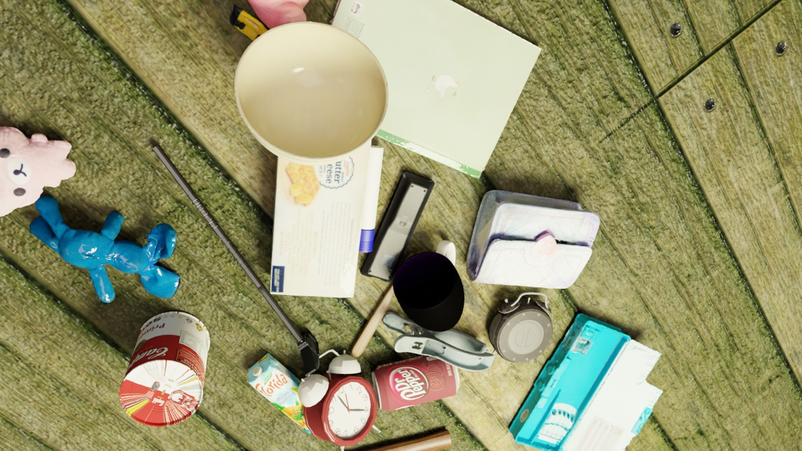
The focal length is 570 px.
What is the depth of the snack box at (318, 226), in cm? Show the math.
Edges: (362, 146), (352, 297)
Actual size ≈ 18.2 cm
Size in pixels = √((362 - 352)² + (297 - 146)²) = 151 px
Depth = focal length · actual size / size in pixels = 570 · 18.2 / 151 = 68.7 cm
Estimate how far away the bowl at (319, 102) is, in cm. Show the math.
Edges: (233, 90), (387, 90)
Actual size ≈ 15.9 cm
Size in pixels = 387 - 233 = 154 px
Depth = focal length · actual size / size in pixels = 570 · 15.9 / 154 = 58.9 cm
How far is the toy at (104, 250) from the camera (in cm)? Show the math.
Edges: (30, 223), (170, 256)
Actual size ≈ 16.2 cm
Size in pixels = √((170 - 30)² + (256 - 223)²) = 144 px
Depth = focal length · actual size / size in pixels = 570 · 16.2 / 144 = 64.1 cm
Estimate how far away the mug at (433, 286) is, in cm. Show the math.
Edges: (429, 251), (430, 330)
Actual size ≈ 10.4 cm
Size in pixels = √((430 - 429)² + (330 - 251)²) = 79 px
Depth = focal length · actual size / size in pixels = 570 · 10.4 / 79 = 75.0 cm
